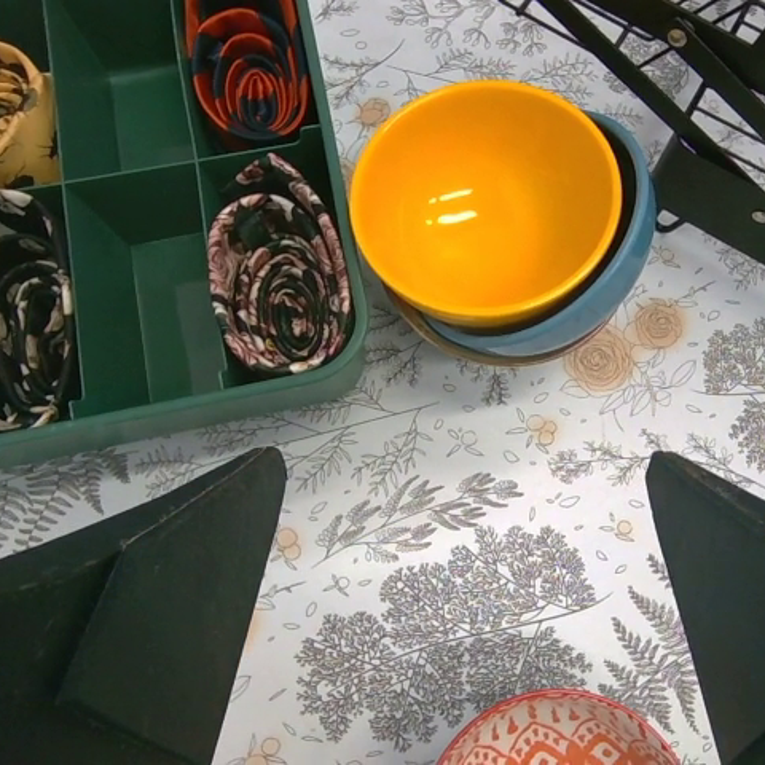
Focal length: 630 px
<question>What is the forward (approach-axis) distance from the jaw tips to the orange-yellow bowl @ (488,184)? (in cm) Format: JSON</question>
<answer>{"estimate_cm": 17}</answer>
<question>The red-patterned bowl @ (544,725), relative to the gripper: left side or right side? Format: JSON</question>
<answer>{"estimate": "right"}</answer>
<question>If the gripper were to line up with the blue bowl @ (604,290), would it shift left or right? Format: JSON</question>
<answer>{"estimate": "right"}</answer>
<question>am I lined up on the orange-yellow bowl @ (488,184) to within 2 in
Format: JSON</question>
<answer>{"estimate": true}</answer>
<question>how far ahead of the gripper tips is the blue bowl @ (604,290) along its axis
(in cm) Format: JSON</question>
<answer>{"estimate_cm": 10}</answer>
